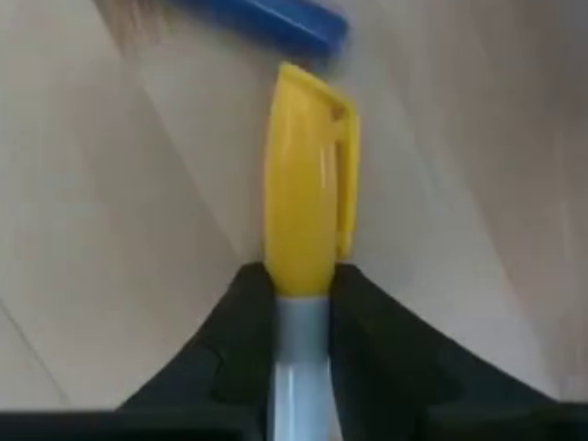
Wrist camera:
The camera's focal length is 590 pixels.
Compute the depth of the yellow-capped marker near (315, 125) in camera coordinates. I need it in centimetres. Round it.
10 cm
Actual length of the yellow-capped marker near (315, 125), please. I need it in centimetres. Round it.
4 cm
